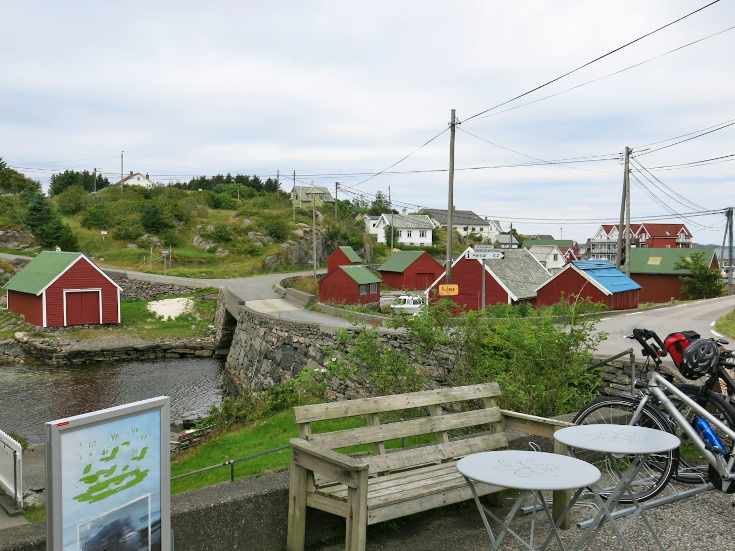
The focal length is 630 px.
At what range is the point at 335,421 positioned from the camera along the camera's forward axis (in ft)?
31.6

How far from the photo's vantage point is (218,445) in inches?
457

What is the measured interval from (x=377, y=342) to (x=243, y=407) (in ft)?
24.8

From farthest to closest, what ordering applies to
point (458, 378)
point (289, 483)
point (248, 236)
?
point (248, 236), point (458, 378), point (289, 483)

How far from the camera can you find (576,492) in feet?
13.4

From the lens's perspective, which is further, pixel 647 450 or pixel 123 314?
pixel 123 314

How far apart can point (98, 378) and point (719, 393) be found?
24044 mm

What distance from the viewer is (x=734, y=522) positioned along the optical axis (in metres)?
4.94

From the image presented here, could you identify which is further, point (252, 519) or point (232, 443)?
point (232, 443)

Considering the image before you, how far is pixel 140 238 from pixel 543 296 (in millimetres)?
36477

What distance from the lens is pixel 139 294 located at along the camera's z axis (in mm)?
38769

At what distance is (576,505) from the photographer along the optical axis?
5116 mm

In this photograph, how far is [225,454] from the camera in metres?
10.3

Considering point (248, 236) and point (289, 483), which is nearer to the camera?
point (289, 483)

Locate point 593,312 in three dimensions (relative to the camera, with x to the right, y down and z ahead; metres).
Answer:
(3.22, 0.53, 8.98)

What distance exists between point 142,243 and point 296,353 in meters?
35.4

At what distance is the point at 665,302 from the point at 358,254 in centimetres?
3244

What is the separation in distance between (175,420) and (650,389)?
15.7 metres

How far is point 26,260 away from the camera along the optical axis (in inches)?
1668

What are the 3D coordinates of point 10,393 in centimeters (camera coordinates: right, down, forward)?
(-1252, 414, 2162)

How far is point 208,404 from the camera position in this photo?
21.1 metres

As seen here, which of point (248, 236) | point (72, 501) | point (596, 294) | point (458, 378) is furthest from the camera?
point (248, 236)

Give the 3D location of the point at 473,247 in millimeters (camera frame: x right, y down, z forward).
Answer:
(2221, -578, 13174)
